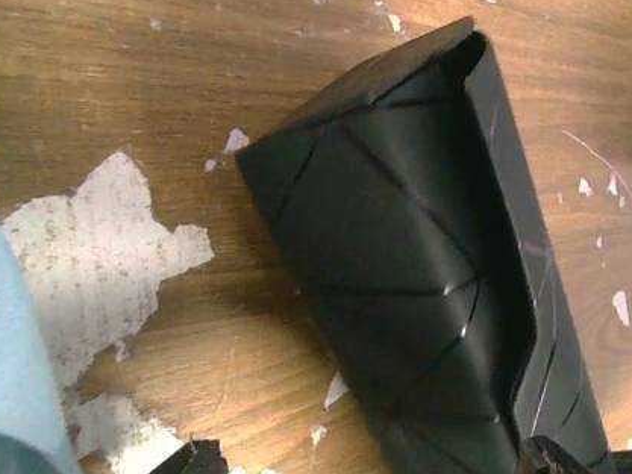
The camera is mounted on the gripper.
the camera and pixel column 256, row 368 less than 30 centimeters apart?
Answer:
Yes.
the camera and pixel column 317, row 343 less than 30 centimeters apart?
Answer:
Yes.
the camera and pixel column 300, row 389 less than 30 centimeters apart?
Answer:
Yes.
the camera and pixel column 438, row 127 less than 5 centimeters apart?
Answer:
No.
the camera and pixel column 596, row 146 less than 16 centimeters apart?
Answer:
No.
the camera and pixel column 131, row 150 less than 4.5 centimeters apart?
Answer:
No.
